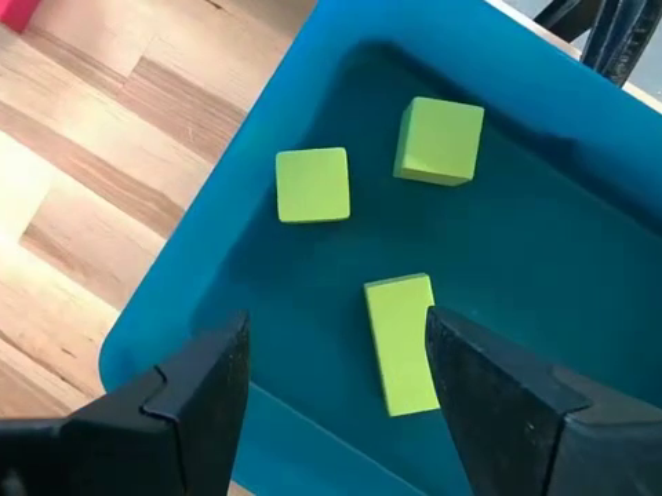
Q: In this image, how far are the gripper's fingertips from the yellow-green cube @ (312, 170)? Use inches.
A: 4
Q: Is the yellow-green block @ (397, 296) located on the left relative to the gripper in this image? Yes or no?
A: no
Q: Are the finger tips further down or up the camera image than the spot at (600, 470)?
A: up
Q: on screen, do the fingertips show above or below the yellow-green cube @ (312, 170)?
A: below
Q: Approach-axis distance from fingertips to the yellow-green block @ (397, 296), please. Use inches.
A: 3
